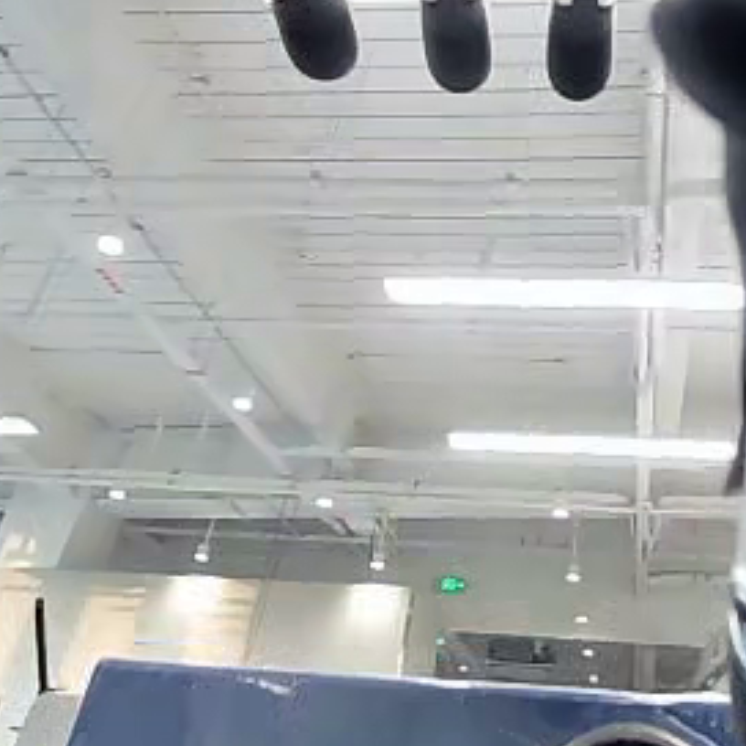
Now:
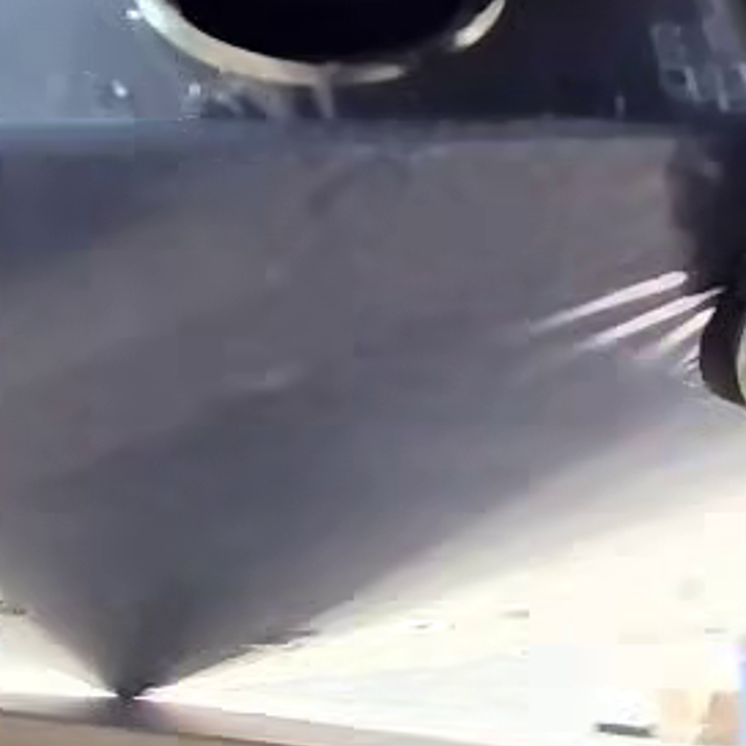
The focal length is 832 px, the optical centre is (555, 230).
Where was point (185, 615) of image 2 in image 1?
out of view
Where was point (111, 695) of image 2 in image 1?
out of view
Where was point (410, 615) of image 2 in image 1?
out of view
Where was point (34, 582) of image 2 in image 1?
out of view
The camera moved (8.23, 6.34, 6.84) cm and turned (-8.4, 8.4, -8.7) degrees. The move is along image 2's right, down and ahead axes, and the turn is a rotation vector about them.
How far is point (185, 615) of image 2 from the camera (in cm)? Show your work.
Match in image 1: out of view, so can't triangulate
Depth by eye ~ 13.5 cm
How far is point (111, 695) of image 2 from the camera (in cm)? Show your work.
Match in image 1: out of view, so can't triangulate
Depth by eye ~ 13.6 cm
